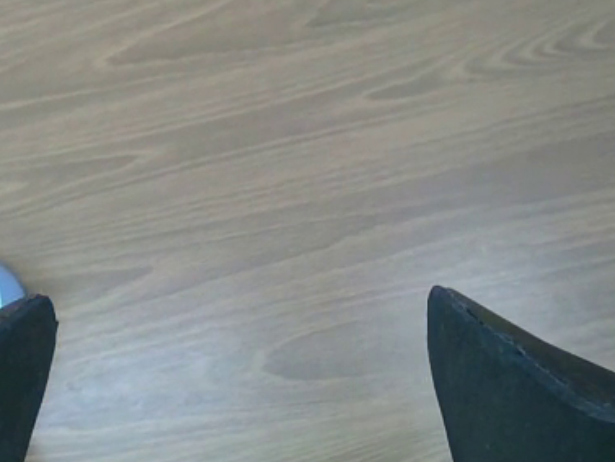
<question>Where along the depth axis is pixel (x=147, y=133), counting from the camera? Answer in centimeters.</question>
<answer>39.6 cm</answer>
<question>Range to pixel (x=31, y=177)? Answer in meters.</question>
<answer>0.398 m</answer>
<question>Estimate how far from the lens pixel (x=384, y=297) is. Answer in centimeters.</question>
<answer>35.2 cm</answer>
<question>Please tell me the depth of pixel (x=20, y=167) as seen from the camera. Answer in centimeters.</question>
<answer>40.1 cm</answer>
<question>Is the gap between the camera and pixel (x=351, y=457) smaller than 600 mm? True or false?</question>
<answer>true</answer>
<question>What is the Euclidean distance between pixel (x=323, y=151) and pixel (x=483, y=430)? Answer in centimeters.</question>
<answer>27.7 cm</answer>
